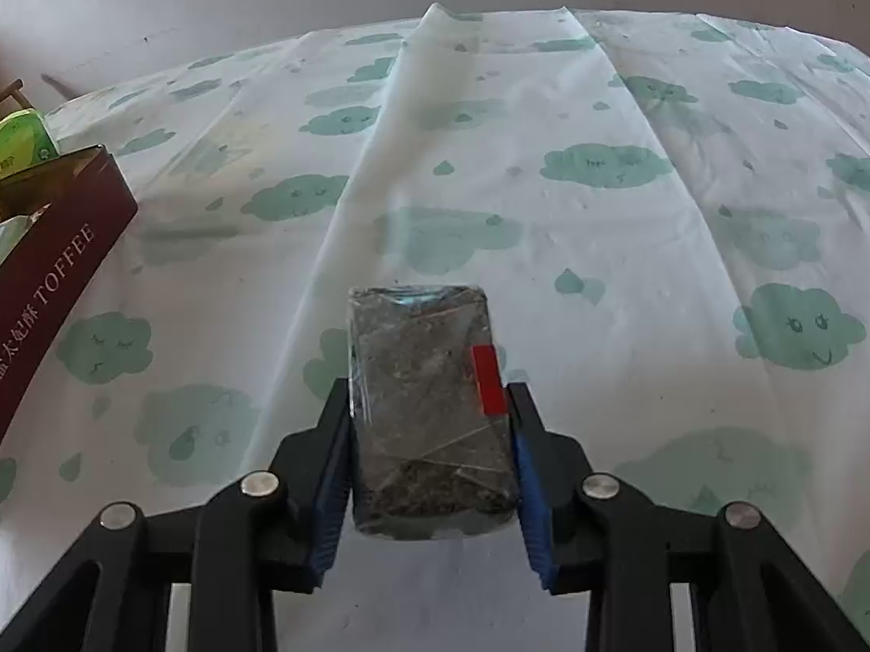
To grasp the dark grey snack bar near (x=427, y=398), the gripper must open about 3.4 cm.
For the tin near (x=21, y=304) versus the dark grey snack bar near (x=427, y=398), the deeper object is the tin.
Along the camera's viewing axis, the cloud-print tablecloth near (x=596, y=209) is 21.6 cm out.
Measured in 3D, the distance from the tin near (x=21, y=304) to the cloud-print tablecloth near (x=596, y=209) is 29.1 cm.
